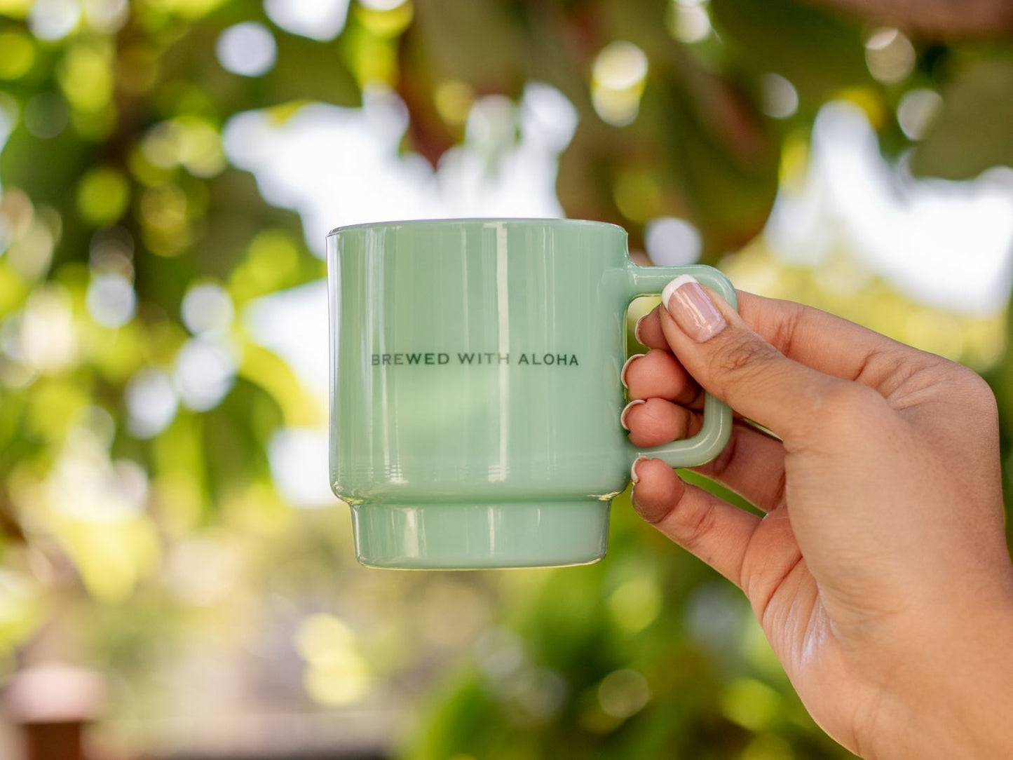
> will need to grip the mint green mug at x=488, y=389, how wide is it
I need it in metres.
0.095 m
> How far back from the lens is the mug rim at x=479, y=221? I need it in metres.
0.480 m
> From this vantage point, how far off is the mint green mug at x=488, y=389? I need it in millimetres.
480 mm
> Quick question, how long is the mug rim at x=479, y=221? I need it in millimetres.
80 mm
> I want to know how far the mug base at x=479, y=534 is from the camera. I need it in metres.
0.488 m
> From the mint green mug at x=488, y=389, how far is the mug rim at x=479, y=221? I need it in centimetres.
4.5 cm
